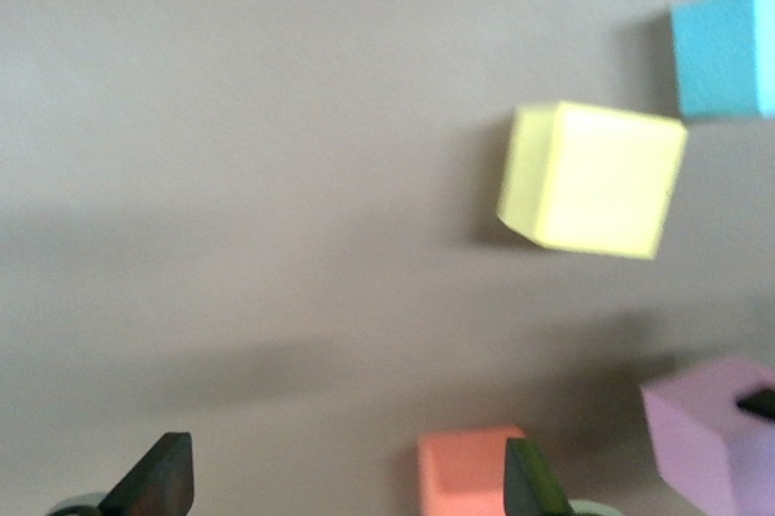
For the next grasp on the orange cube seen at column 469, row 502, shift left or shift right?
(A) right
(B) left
A
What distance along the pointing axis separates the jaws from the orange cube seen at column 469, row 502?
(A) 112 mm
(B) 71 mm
A
